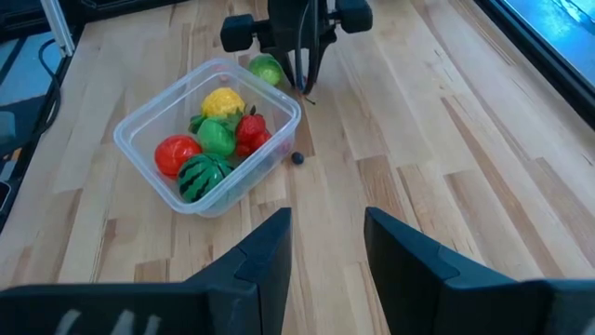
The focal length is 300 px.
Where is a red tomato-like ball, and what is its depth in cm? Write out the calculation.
Pixel: (178, 147)
Endpoints: (159, 169), (191, 137)
Size in the image = √((191 − 159)² + (169 − 137)²) = 45 px
Actual size ≈ 5.3 cm
Distance = focal length × actual size / size in the image = 300 × 5.3 / 45 = 35.3 cm
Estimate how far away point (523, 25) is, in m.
0.458
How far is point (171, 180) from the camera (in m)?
0.377
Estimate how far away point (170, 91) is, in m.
0.392
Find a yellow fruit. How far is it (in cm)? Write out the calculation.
Pixel: (221, 103)
Endpoints: (203, 103), (243, 100)
Size in the image = √((243 − 203)² + (103 − 100)²) = 40 px
Actual size ≈ 5.3 cm
Distance = focal length × actual size / size in the image = 300 × 5.3 / 40 = 39.8 cm
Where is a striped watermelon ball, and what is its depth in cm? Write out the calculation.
Pixel: (207, 167)
Endpoints: (179, 191), (222, 156)
Size in the image = √((222 − 179)² + (191 − 156)²) = 55 px
Actual size ≈ 5.9 cm
Distance = focal length × actual size / size in the image = 300 × 5.9 / 55 = 32.2 cm
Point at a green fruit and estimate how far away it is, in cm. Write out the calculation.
Pixel: (265, 69)
Endpoints: (253, 59), (281, 76)
Size in the image = √((281 − 253)² + (76 − 59)²) = 33 px
Actual size ≈ 5.1 cm
Distance = focal length × actual size / size in the image = 300 × 5.1 / 33 = 46.4 cm
